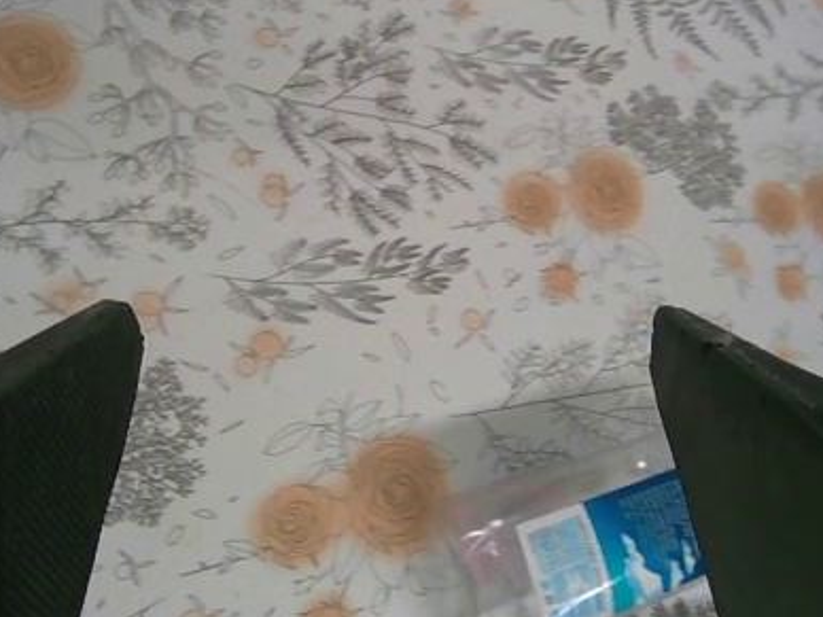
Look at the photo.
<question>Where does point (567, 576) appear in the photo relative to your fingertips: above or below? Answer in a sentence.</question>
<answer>Point (567, 576) appears below the fingertips in the photo.</answer>
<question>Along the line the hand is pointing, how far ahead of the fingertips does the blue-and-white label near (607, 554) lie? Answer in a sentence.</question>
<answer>The axial distance from the jaws to the blue-and-white label near (607, 554) is 0.7 in.</answer>
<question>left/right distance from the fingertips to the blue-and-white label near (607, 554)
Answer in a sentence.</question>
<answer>Compared with the fingertips, the blue-and-white label near (607, 554) sits off to the side by 3.1 in right.</answer>
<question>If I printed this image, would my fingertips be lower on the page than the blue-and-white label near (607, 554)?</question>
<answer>No.</answer>
